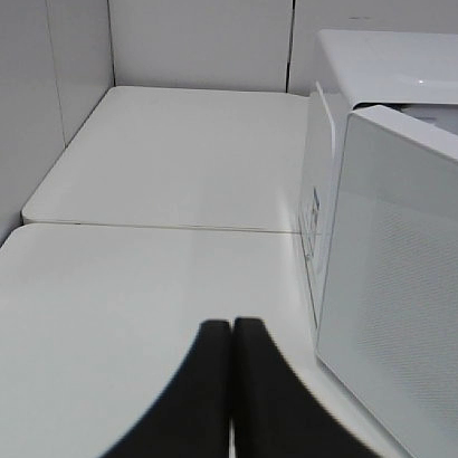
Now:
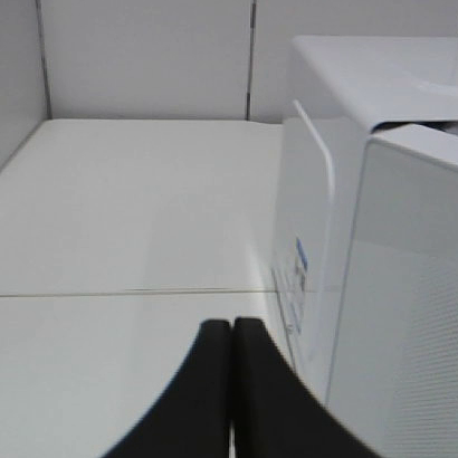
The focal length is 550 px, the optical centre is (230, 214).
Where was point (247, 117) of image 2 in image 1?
[286, 90]
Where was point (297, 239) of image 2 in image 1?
[314, 188]
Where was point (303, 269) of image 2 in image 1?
[316, 209]
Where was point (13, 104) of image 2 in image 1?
[89, 74]
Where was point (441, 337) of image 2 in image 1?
[389, 241]
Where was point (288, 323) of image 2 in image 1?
[306, 253]
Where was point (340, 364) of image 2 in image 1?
[330, 264]
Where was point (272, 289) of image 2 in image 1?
[297, 231]
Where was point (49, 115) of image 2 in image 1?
[114, 82]
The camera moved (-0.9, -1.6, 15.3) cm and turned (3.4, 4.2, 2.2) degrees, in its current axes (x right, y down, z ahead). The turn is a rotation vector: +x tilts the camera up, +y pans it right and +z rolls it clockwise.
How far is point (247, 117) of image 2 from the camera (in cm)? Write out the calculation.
In image 1: (286, 90)
Lens distortion: small
With the camera's turn undone = (286, 90) rotated by (-3.4, -4.2, -2.2) degrees = (241, 123)
Parallax in x = 241 - 247 = -6 px, too small to triangulate
Depth by eye ≈ 104.5 cm
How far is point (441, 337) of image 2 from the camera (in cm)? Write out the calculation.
In image 1: (389, 241)
Lens distortion: small
With the camera's turn undone = (389, 241) rotated by (-3.4, -4.2, -2.2) degrees = (348, 268)
Parallax in x = 348 - 441 = -93 px
Pixels from centre = 348 - 230 = 118 px
Depth = (focal length · move right - pixels from centre · move ahead) / parallax = (550 · (-0.9) - 118 · 15.3) / (-93) = (-495 - 1805.4) / (-93) = -2300.4 / (-93) = 24.7 cm
